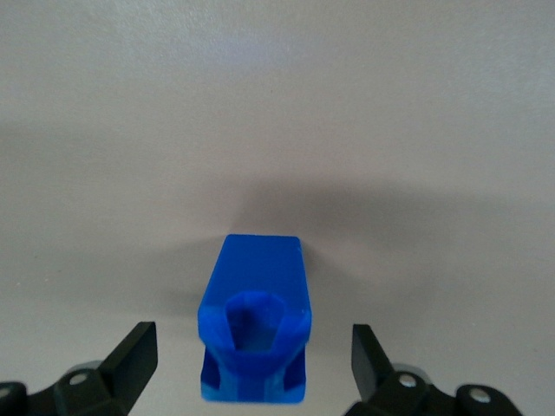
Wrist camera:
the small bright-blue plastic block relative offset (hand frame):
0.0 inches to the left, 0.4 inches up, 0.5 inches back
